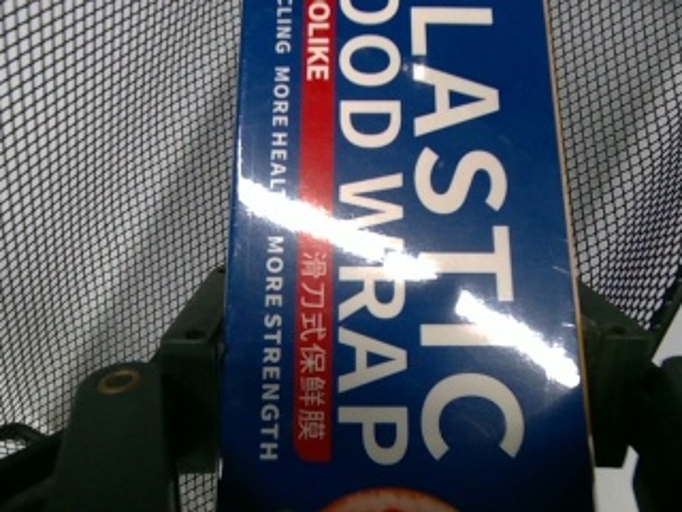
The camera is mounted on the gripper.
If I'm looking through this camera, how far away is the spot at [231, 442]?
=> It's 6.5 cm away.
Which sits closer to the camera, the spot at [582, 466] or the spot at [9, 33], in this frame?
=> It looks like the spot at [582, 466] is nearer.
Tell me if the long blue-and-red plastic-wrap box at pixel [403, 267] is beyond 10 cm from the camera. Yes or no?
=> no
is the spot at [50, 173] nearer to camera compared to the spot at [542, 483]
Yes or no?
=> no
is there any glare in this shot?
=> yeah, bright streaks across the box
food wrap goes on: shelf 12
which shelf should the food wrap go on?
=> it should go on shelf 12.
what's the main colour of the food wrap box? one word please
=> blue
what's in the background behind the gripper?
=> light-coloured surface with dark mesh netting
